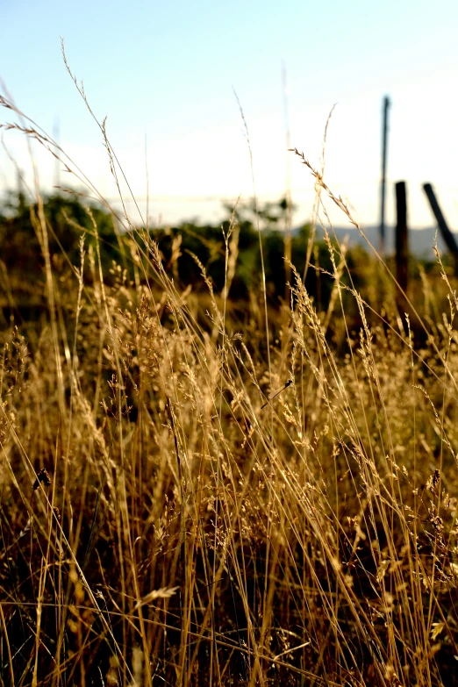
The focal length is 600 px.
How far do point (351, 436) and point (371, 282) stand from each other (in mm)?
6118

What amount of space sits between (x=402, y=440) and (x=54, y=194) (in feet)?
24.6

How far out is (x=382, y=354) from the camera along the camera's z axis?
111 inches

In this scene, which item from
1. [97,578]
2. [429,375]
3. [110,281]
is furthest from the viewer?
[110,281]

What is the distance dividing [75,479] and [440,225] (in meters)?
4.76

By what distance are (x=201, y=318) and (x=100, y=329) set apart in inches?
105

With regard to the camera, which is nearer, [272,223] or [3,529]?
[3,529]

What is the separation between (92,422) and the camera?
1539 mm

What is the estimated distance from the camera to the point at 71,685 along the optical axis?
4.65 feet

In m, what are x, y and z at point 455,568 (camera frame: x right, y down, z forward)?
(0.45, 0.45, 1.20)

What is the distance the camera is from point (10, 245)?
9.02 meters

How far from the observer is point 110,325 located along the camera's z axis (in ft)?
4.86

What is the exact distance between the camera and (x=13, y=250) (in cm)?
896

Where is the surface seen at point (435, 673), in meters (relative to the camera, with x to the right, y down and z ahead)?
(0.48, 0.76, 1.39)

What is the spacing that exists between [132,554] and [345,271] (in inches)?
259

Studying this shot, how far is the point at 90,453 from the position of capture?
220 cm

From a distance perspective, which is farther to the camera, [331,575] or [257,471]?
[331,575]

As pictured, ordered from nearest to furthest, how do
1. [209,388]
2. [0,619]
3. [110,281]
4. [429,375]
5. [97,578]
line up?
[209,388] → [0,619] → [97,578] → [429,375] → [110,281]

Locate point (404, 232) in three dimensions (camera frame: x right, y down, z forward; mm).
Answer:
(1669, -1062, 5719)

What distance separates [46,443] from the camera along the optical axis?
234 centimetres

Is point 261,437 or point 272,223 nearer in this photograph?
point 261,437

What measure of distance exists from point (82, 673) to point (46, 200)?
8.41 m

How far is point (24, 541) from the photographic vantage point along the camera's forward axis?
202 cm
